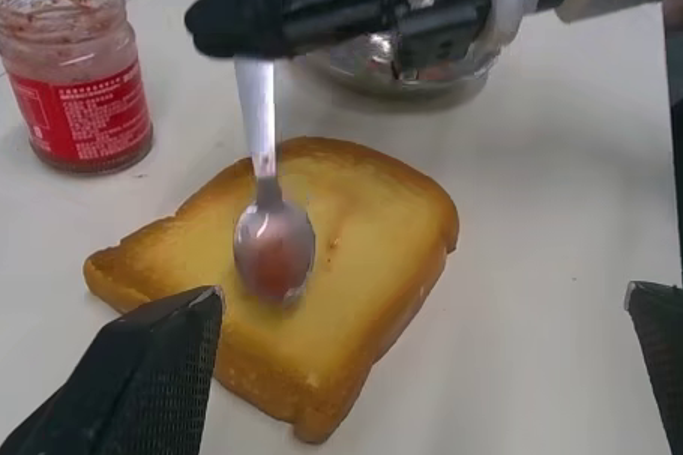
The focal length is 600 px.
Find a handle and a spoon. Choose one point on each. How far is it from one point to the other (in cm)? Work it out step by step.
Handle: at (252, 74), depth ≈ 21.7 cm
Spoon: at (273, 244), depth ≈ 20.1 cm
Gap across the image ≈ 6.3 cm
Depth gap = 21.7 − 20.1 = 1.6 cm
Total distance = √(gap across the image² + depth gap²) = √(6.3² + 1.6²) = 6.5 cm
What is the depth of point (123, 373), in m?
0.068
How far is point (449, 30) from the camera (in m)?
0.204
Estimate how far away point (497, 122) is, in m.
0.352
